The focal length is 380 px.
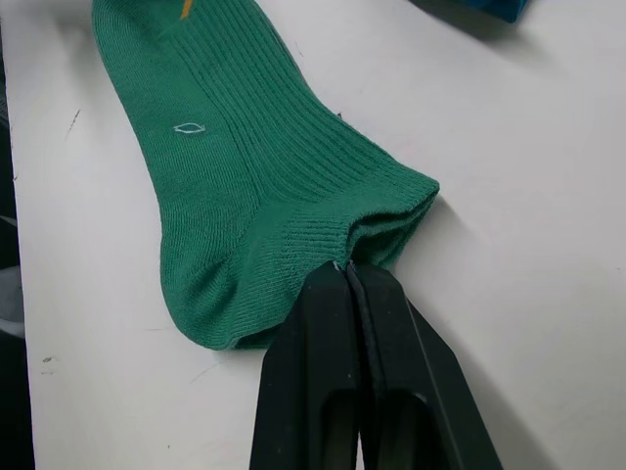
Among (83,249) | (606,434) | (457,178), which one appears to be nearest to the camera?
(606,434)

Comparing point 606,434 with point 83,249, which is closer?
point 606,434

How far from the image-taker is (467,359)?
0.114 meters

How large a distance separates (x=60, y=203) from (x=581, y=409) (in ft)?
0.739

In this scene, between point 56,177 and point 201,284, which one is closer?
point 201,284

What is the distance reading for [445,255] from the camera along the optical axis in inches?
4.89

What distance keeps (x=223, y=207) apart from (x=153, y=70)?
97mm

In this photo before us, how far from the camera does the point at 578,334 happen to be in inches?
4.35

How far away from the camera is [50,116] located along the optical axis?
0.708ft

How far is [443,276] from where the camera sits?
12.2cm

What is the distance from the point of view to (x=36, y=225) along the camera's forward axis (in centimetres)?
18.5

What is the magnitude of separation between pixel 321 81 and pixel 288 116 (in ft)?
0.088

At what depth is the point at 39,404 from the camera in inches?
5.85

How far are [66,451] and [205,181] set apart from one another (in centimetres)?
11.3

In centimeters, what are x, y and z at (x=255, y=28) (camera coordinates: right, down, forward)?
(-2.6, -9.8, 17.9)

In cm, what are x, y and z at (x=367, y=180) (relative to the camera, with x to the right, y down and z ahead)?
(1.9, -1.8, 12.9)

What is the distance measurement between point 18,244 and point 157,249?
3.19 inches

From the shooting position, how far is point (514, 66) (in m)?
0.147

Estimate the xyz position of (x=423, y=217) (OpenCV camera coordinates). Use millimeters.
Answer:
(38, -6, 130)

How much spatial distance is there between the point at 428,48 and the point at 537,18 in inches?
1.72

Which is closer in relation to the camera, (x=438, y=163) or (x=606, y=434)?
(x=606, y=434)

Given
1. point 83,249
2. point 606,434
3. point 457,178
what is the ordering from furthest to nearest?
1. point 83,249
2. point 457,178
3. point 606,434

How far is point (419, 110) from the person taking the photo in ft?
0.493
